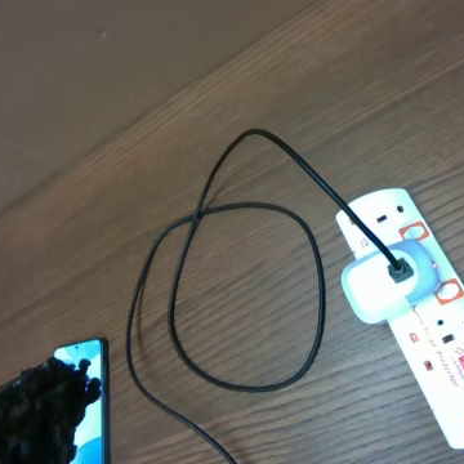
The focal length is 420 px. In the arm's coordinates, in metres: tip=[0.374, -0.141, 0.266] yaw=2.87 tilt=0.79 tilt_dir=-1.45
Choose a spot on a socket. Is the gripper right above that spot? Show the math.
Socket: at (446, 348)
Going straight down, the gripper lands at: (406, 362)
Error right in the image ≈ 0.031 m
Error up in the image ≈ 0.010 m
Image right, in the arm's axes = (cos(yaw), sin(yaw)) = (cos(2.87), sin(2.87)) = (-0.963, 0.268)
Image up, in the arm's axes = (-sin(yaw), cos(yaw)) = (-0.268, -0.963)
Move = error right × image right + error up × image up = 0.031 × (-0.963, 0.268) + 0.010 × (-0.268, -0.963) = (-0.033, -0.001) m
Target = tip + move = (0.374, -0.141) + (-0.033, -0.001) = (0.341, -0.142) m
Distance to move = √((-0.033)² + (-0.001)²) = 0.033 m
Lined up (within 0.02 m)? 0.033 ≥ 0.02, so no
